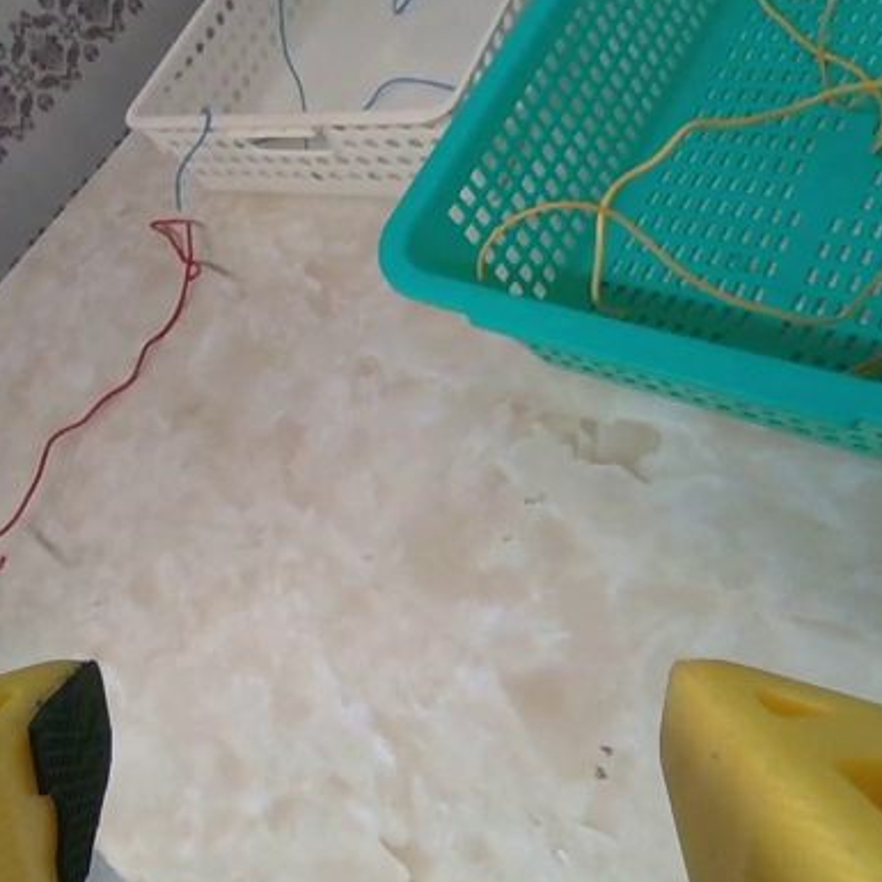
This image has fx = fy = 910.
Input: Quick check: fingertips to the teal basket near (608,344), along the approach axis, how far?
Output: 212mm
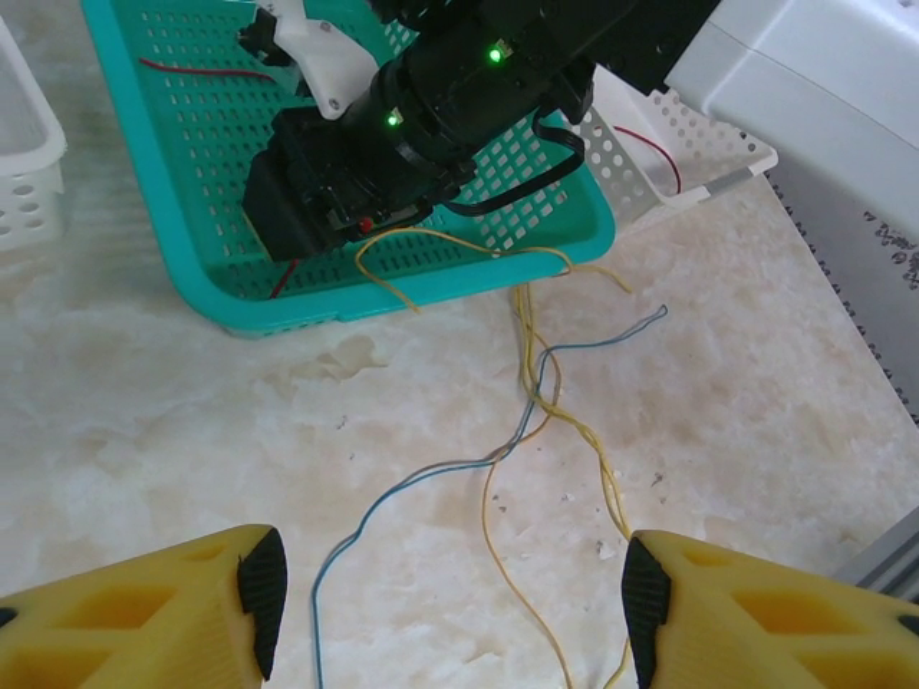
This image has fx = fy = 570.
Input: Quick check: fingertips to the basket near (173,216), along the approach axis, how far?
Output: 169mm
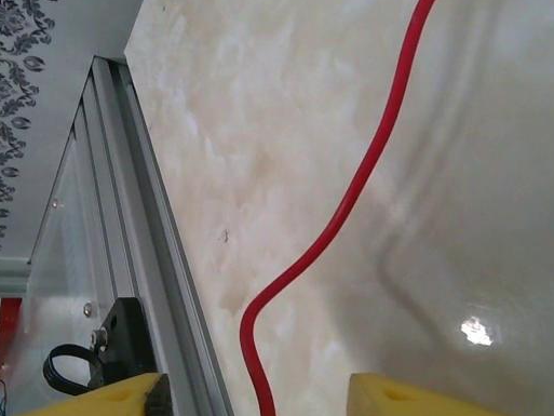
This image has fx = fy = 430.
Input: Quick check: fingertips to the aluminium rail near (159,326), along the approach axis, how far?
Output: 101mm
